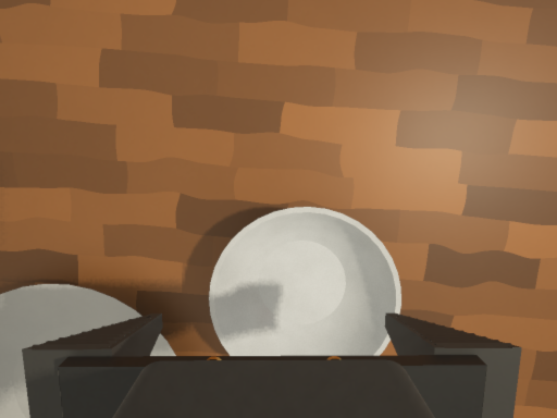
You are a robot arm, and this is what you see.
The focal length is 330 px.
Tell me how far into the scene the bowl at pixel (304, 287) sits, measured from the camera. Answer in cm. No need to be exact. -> 22 centimeters.
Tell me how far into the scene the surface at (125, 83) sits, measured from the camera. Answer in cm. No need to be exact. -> 21 centimeters.
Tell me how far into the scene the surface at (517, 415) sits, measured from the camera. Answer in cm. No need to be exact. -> 24 centimeters.
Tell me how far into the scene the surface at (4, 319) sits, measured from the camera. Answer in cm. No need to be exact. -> 22 centimeters.
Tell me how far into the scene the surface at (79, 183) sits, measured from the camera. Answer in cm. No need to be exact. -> 22 centimeters.
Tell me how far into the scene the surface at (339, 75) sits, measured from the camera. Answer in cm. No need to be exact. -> 21 centimeters.
